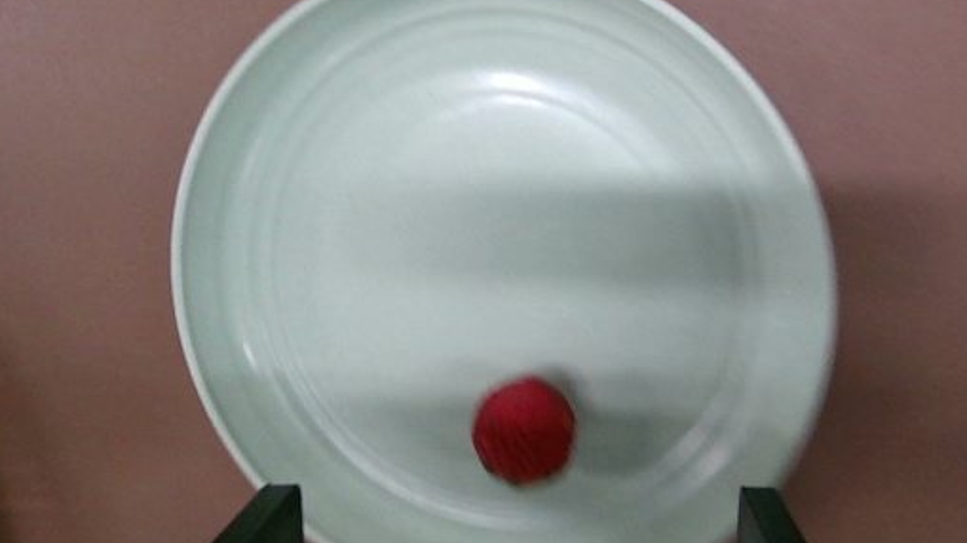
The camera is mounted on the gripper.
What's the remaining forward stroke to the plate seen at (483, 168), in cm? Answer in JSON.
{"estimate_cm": 6.9}

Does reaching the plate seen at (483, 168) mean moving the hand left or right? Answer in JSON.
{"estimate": "left"}

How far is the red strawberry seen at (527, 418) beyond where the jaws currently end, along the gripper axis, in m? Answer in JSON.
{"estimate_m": 0.057}

